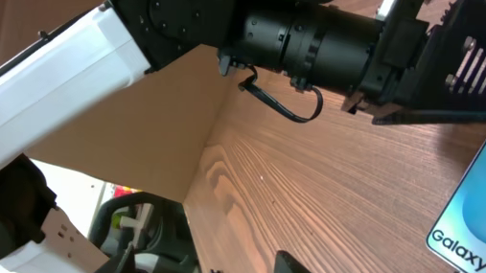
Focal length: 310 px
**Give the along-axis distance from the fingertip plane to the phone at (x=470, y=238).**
roughly 9.9 cm

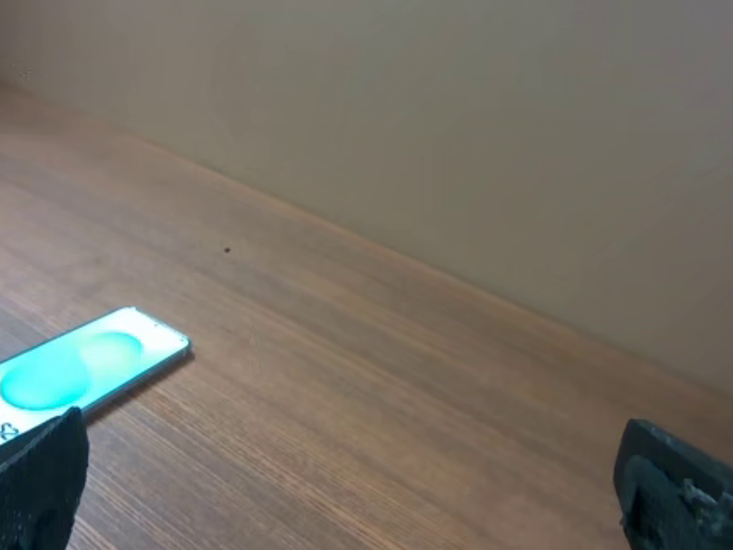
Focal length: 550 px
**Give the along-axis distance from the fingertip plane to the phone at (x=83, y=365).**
roughly 21.6 cm

